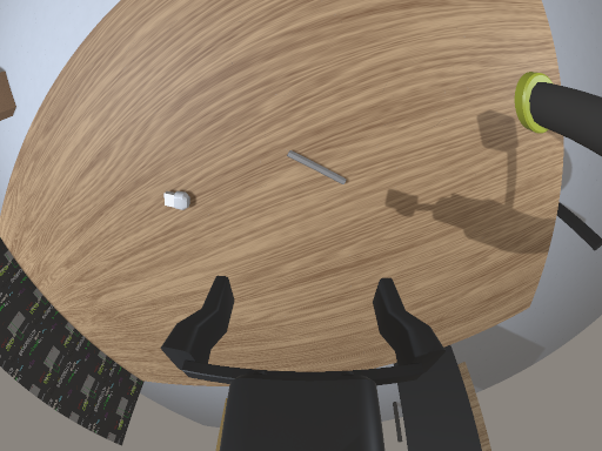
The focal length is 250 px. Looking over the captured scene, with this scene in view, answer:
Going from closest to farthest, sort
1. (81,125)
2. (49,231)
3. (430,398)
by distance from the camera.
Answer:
(81,125), (49,231), (430,398)

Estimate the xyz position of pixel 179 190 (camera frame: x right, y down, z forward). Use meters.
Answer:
(-0.171, -0.049, 0.317)

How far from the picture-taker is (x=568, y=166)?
30.69 inches

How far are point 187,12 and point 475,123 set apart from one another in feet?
1.245

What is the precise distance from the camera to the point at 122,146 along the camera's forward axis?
27.9 centimetres

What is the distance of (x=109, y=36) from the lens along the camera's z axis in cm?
19.1

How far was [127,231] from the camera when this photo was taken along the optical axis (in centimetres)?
36.1

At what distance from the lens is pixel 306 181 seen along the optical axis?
30.5cm

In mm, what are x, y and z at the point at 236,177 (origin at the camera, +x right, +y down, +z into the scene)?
(-82, -61, 305)

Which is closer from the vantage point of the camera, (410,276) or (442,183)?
(442,183)

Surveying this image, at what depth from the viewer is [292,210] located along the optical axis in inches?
12.93

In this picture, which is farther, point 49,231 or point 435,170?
point 49,231

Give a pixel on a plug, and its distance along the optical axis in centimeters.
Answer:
(176, 200), 30.6 centimeters

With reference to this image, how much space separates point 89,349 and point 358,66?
124.1 centimetres

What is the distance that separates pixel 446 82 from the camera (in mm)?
225

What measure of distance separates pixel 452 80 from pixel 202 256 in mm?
437

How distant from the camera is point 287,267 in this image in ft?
1.255

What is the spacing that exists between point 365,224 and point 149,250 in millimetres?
361
